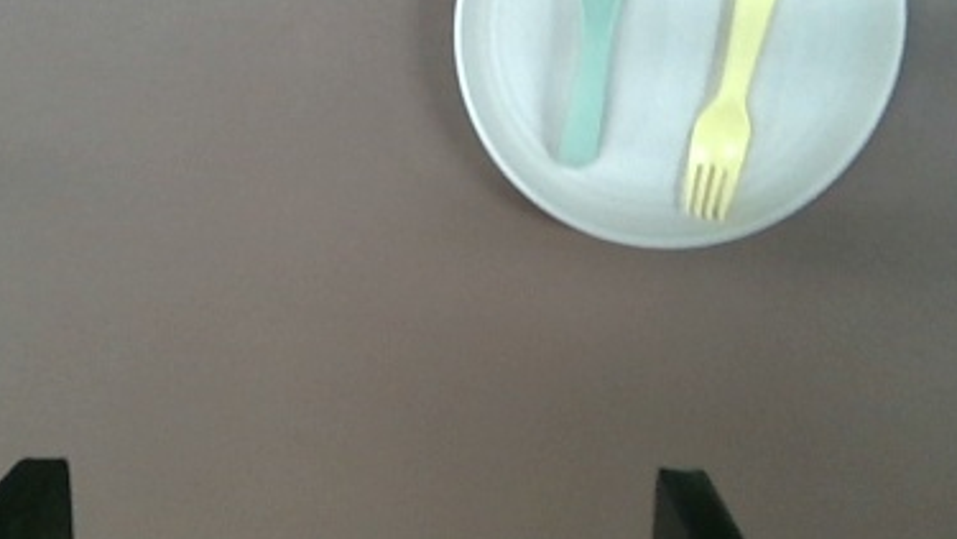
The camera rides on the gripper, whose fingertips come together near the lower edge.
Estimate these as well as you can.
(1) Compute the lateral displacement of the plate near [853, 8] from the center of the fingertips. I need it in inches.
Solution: Right by 8.0 in.
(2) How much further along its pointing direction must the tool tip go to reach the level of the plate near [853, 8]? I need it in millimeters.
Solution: 292 mm.
